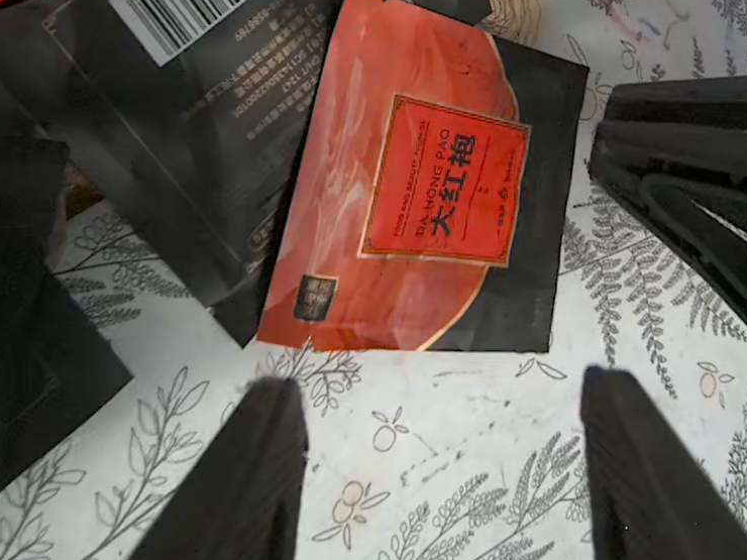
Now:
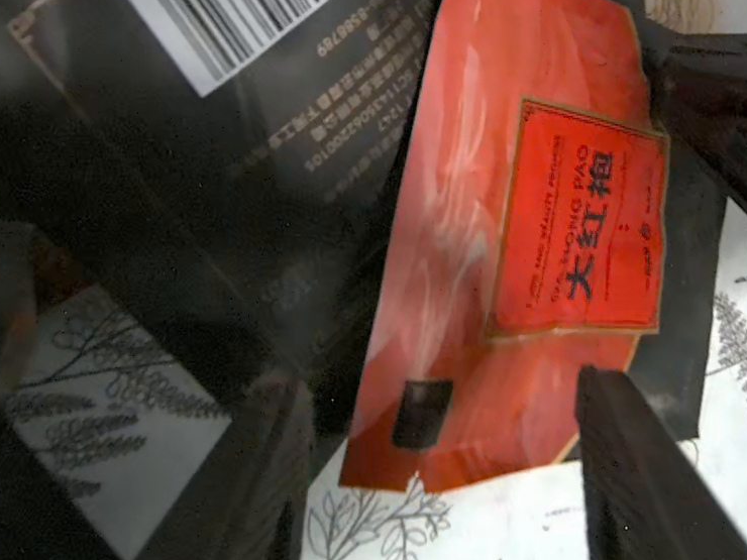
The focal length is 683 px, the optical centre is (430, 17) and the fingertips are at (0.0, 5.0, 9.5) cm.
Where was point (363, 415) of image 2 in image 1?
[273, 296]
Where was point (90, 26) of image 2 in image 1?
[88, 22]
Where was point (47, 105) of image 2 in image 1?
[65, 71]
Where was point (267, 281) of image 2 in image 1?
[211, 193]
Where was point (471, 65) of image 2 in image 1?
[357, 70]
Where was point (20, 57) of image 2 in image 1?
[49, 41]
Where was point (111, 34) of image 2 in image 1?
[102, 27]
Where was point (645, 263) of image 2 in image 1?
[499, 217]
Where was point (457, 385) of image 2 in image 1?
[340, 283]
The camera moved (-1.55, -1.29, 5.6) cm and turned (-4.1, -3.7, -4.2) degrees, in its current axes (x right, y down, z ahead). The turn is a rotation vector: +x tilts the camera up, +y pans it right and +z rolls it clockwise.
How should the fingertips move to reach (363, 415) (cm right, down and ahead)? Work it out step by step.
Same point in image 1: (273, 296)
Lens distortion: small
Without the rotation = (273, 296) rotated by (4.1, 3.7, 4.2) degrees = (305, 227)
Shift in y = 227 - 415 = -188 px
Pixels from centre = 227 - 17 = 210 px
Depth = (focal length * move down - pixels from centre * move ahead) / shift = (683 * (-1.29) - 210 * 5.6) / (-188) = (-881.07 - 1176) / (-188) = -2057.07 / (-188) = 10.9 cm
Right of the camera ~ -1.1 cm
Down from the camera ~ 5.9 cm
From the fingertips = (right, down, depth) - fingertips = (-1.1, 5.9, 10.9) - (0.0, 5.0, 9.5) = (-1.1, 0.9, 1.4) cm
Between the fingers? maybe
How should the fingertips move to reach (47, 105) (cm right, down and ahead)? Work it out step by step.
Same point in image 1: (65, 71)
Lens distortion: small
Without the rotation = (65, 71) rotated by (4.1, 3.7, 4.2) degrees = (119, -3)
Shift in y = -3 - 105 = -108 px
Pixels from centre = -3 - 17 = -20 px
Depth = (focal length * move down - pixels from centre * move ahead) / shift = (683 * (-1.29) - (-20) * 5.6) / (-108) = (-881.07 - (-112)) / (-108) = -769.07 / (-108) = 7.1 cm
Right of the camera = (x - centre x) * depth / focal length = (47 - 430) * 7.1 / 683 = -4.0 cm
Down from the camera = (y - centre y) * depth / focal length = (105 - 17) * 7.1 / 683 = 0.9 cm
From the fingertips = (right, down, depth) - fingertips = (-4.0, 0.9, 7.1) - (0.0, 5.0, 9.5) = (-4.0, -4.1, -2.4) cm
Between the fingers? no
